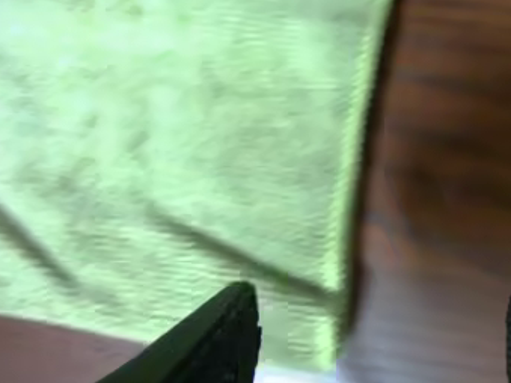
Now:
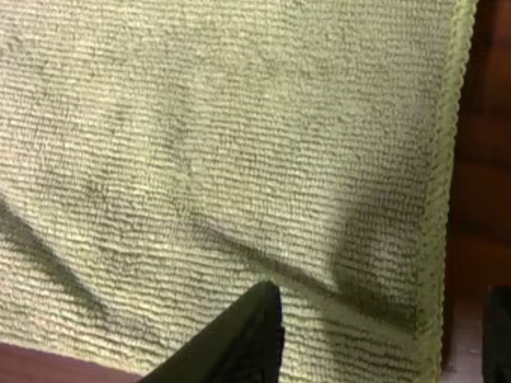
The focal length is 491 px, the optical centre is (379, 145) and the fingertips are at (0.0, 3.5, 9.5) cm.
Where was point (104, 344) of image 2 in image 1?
[73, 308]
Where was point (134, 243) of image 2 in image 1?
[100, 227]
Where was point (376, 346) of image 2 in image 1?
[293, 304]
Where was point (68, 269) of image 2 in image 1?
[41, 248]
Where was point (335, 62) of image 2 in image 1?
[268, 87]
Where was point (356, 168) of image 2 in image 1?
[282, 170]
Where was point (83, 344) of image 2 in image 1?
[54, 309]
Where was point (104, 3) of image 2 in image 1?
[81, 30]
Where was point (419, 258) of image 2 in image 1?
[328, 239]
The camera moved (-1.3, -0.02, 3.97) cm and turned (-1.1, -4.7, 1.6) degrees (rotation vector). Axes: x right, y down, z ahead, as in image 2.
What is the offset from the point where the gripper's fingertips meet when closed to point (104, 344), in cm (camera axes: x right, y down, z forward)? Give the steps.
Match in image 1: (73, 308)
Lens distortion: small
Corrected for the turn = (73, 308) rotated by (1.1, 4.7, -1.6) degrees = (132, 298)
Shift in y = 298 - 344 = -46 px
Pixels from centre = 298 - 145 = 153 px
Depth = (focal length * move down - pixels from centre * move ahead) / shift = (491 * (-0.02) - 153 * 3.97) / (-46) = (-9.82 - 607.41) / (-46) = -617.23 / (-46) = 13.4 cm
Right of the camera = (x - centre x) * depth / focal length = (104 - 379) * 13.4 / 491 = -7.5 cm
Down from the camera = (y - centre y) * depth / focal length = (344 - 145) * 13.4 / 491 = 5.4 cm
Offset = (right, down, depth) - fingertips = (-7.5, 5.4, 13.4) - (0.0, 3.5, 9.5) = (-7.5, 1.9, 3.9) cm
Between the fingers? no
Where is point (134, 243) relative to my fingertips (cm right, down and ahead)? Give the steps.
Match in image 1: (100, 227)
Lens distortion: small
Corrected for the turn = (100, 227) rotated by (1.1, 4.7, -1.6) degrees = (154, 221)
Shift in y = 221 - 243 = -22 px
Pixels from centre = 221 - 145 = 76 px
Depth = (focal length * move down - pixels from centre * move ahead) / shift = (491 * (-0.02) - 76 * 3.97) / (-22) = (-9.82 - 301.72) / (-22) = -311.54 / (-22) = 14.2 cm
Right of the camera = (x - centre x) * depth / focal length = (134 - 379) * 14.2 / 491 = -7.1 cm
Down from the camera = (y - centre y) * depth / focal length = (243 - 145) * 14.2 / 491 = 2.8 cm
Offset = (right, down, depth) - fingertips = (-7.1, 2.8, 14.2) - (0.0, 3.5, 9.5) = (-7.1, -0.7, 4.7) cm
Between the fingers? no
